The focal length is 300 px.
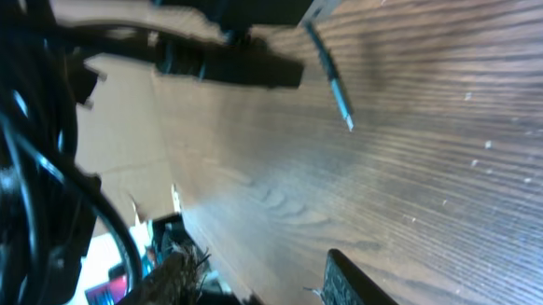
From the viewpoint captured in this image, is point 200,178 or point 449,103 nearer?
point 449,103

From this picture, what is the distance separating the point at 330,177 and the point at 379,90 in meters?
0.08

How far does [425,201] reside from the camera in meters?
0.17

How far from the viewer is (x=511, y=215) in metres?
0.13

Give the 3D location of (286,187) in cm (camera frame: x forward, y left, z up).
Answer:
(29.2, -1.5, -3.4)

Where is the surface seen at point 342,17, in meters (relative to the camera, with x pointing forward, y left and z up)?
(0.185, -0.044, 0.083)

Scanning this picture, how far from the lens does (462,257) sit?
6.20 inches

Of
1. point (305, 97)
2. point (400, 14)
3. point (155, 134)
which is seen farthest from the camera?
point (155, 134)

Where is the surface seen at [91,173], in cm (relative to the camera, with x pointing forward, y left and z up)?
(68.2, 41.3, -4.7)

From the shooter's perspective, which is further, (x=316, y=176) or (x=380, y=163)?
(x=316, y=176)

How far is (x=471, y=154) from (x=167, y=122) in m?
0.62

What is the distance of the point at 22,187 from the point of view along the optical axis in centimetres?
7.0

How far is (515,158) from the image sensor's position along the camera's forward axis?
127mm

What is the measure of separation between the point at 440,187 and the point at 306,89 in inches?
4.55

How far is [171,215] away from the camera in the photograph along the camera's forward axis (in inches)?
31.96

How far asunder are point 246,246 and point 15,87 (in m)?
0.39

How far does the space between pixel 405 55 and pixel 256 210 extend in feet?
0.85

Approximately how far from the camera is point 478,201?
14.4cm

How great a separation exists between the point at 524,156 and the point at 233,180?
1.066ft

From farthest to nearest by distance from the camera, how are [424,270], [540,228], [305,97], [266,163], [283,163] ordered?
[266,163]
[283,163]
[305,97]
[424,270]
[540,228]

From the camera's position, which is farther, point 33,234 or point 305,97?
point 305,97

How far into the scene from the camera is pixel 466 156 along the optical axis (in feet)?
0.47

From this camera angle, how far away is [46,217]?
0.07m
